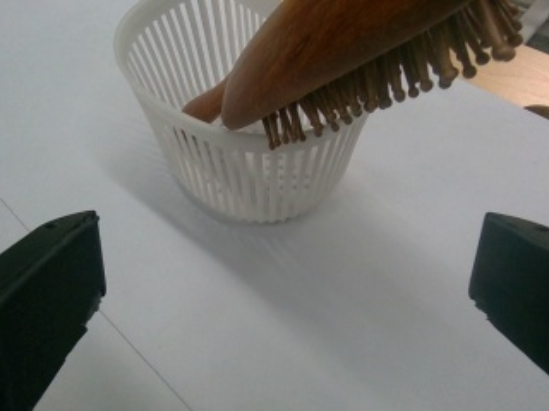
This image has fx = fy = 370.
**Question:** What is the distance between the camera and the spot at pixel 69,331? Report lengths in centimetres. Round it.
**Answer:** ~7 centimetres

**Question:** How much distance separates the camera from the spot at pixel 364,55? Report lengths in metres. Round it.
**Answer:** ~0.09 metres

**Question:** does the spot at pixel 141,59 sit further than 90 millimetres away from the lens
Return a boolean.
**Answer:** true

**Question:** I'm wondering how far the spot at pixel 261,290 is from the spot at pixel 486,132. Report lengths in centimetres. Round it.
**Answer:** ~20 centimetres

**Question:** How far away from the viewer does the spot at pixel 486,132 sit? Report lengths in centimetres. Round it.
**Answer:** ~28 centimetres

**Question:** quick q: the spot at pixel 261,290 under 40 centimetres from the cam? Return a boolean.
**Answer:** true

